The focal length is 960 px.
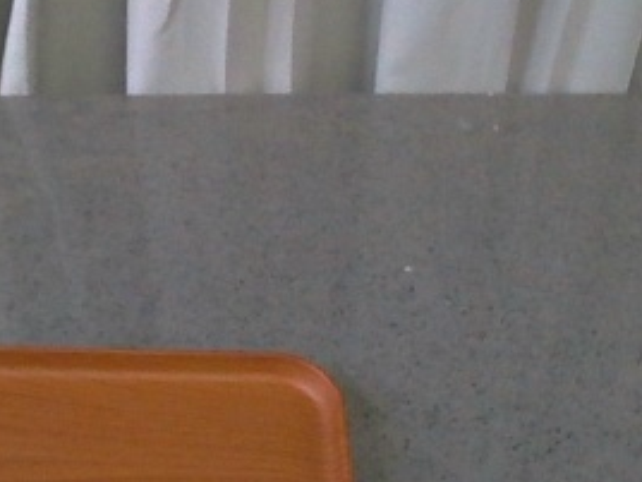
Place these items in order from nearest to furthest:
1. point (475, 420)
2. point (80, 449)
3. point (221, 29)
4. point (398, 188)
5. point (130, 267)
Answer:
point (80, 449), point (475, 420), point (130, 267), point (398, 188), point (221, 29)

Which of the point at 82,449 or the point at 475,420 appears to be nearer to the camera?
the point at 82,449

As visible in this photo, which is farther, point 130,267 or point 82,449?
point 130,267

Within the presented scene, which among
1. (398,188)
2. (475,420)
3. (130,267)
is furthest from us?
(398,188)

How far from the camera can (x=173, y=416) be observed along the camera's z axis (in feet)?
1.418

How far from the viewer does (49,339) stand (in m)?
0.469

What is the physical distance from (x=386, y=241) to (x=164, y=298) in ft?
0.452

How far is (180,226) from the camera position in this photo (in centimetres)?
56.1

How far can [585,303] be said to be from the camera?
1.724 feet

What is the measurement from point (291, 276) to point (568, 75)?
0.295 meters

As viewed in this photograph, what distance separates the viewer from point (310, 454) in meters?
0.420

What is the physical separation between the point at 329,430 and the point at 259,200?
0.198m

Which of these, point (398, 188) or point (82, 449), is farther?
point (398, 188)

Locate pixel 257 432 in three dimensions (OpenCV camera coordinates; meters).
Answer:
(-0.029, 0.085, 0.427)

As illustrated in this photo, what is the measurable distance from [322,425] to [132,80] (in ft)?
1.152

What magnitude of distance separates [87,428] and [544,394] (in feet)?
0.699

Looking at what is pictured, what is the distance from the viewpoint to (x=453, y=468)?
0.421m

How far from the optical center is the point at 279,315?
49.9cm

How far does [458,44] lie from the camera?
681mm

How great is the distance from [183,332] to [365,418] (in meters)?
0.104

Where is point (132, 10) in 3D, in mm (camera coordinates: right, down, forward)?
(-132, -161, 656)

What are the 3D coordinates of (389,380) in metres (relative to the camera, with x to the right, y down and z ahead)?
(0.031, 0.066, 0.464)

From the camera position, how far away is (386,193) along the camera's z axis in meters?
0.607
